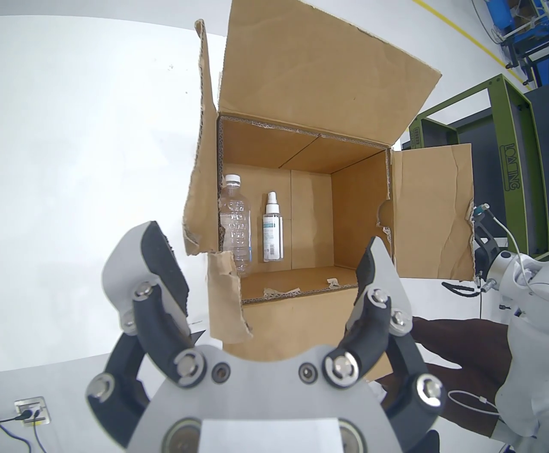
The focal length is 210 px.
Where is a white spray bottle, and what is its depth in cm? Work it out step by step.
Position in the image: (272, 229)
Edge pixels: (271, 191), (273, 261)
Size in pixels = √((273 − 271)² + (261 − 191)²) = 70 px
Actual size ≈ 13.9 cm
Distance = focal length × actual size ÷ size in pixels = 210 × 13.9 ÷ 70 = 41.7 cm
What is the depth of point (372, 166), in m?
0.386
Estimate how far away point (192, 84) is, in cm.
38.8
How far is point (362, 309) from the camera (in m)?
0.086
